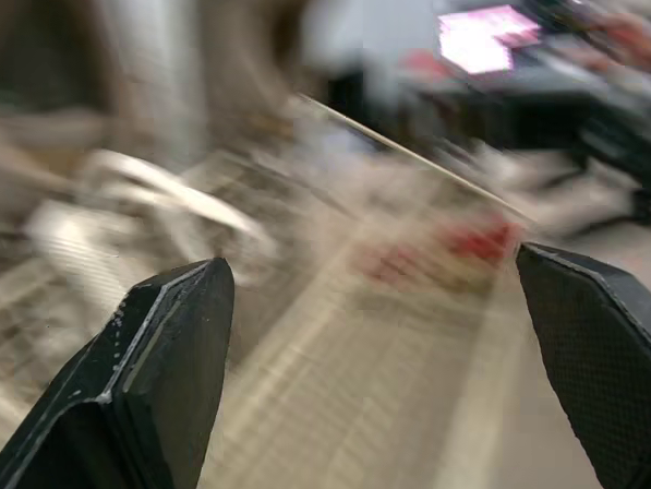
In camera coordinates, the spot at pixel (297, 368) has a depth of 332 millimetres.
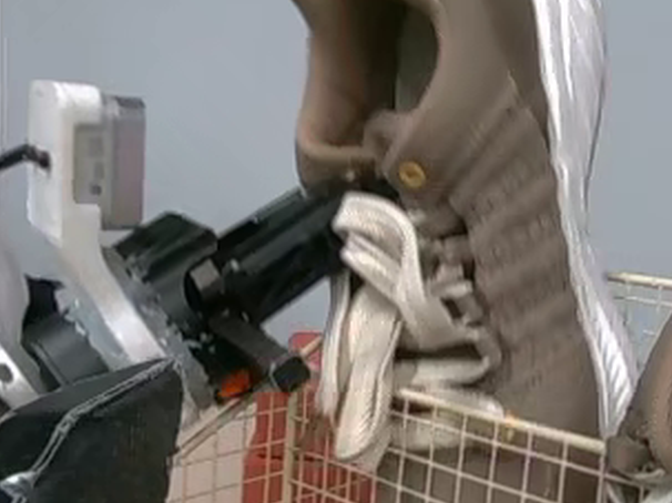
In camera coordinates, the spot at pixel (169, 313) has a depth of 255 millimetres.
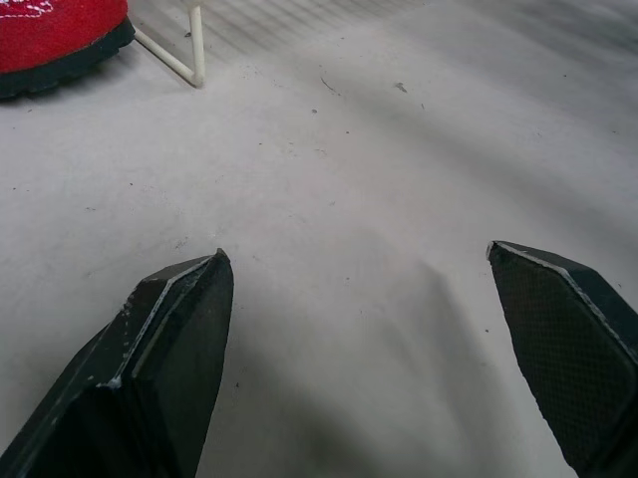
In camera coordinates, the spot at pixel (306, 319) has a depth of 104 millimetres.
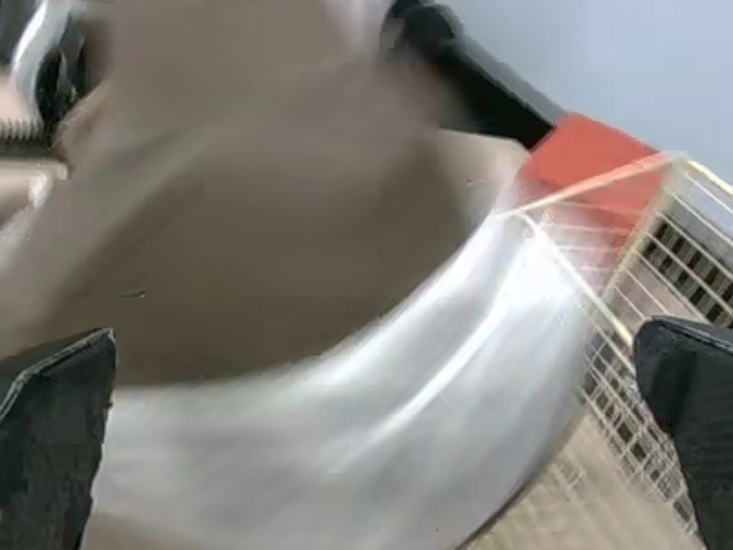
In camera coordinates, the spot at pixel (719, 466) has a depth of 86 millimetres.
